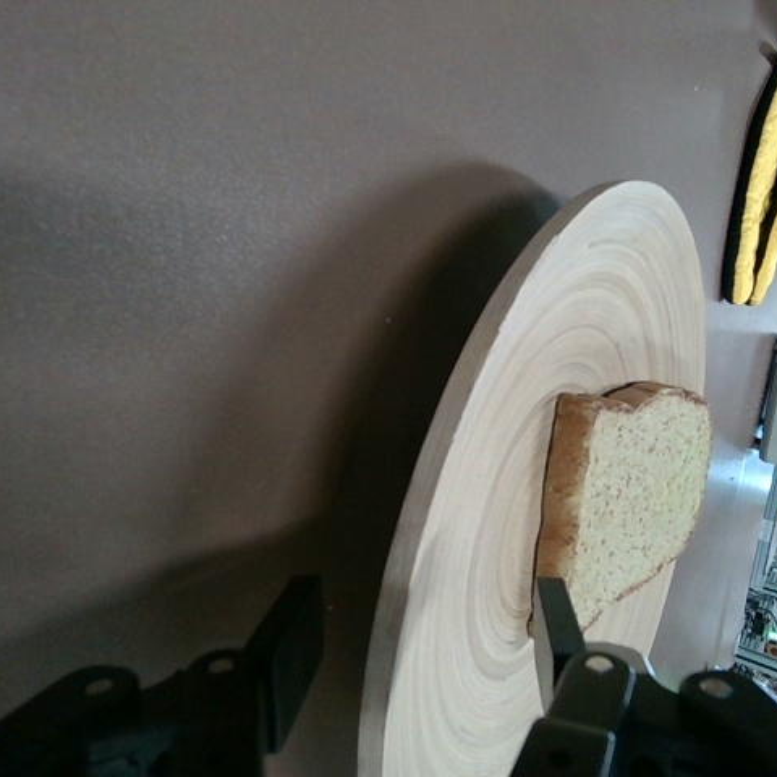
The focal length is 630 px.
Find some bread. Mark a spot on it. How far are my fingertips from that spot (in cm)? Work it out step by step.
Where the fingertips would meet: at (427, 632), depth: about 16.4 cm
Bread: at (628, 457), depth: about 29.4 cm
Forward = object depth - fingertip depth = 29.4 - 16.4 = 13.0 cm
Right of the fingertips: about 8.6 cm
Down from the fingertips: about -3.3 cm
Straight-line distance = sqrt(forward^2 + right^2 + down^2) = sqrt(13.0^2 + 8.6^2 + (-3.3)^2) = 15.9 cm
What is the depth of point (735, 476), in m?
1.012
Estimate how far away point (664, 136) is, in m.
0.382
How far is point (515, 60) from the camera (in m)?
0.224
